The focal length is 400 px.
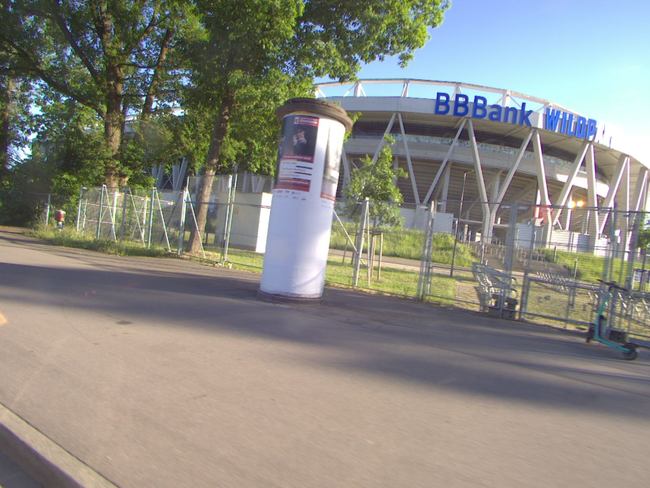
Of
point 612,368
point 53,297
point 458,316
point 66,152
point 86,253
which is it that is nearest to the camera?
point 612,368

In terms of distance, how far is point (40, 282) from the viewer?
7736mm

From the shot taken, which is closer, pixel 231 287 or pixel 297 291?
pixel 297 291

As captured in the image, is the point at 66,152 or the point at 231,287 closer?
the point at 231,287

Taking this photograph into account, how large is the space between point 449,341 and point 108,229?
72.0 ft

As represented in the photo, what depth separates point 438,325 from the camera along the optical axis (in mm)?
7752

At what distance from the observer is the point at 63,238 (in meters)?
15.5

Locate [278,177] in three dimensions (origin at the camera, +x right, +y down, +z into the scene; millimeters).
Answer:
(-947, -1317, 8319)

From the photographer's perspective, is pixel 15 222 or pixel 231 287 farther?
pixel 15 222

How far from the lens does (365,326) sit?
22.7 ft

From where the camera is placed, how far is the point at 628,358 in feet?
22.1

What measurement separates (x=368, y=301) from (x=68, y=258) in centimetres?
905

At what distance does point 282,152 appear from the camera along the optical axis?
329 inches

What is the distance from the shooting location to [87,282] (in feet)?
27.1

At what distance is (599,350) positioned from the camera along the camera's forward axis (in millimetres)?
7253

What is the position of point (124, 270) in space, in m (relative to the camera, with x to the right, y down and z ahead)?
(-5.27, 0.67, 10.54)

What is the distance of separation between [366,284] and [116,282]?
7.51m

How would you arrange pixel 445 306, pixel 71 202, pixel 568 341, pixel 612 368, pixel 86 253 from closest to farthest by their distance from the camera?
pixel 612 368 → pixel 568 341 → pixel 445 306 → pixel 86 253 → pixel 71 202

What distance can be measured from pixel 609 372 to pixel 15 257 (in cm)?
1341

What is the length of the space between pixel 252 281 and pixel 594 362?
8.00 m

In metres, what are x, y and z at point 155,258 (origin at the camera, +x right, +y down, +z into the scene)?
(-6.27, 0.51, 14.85)

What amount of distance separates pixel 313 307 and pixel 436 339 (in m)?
2.63

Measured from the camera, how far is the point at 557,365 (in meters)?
5.68
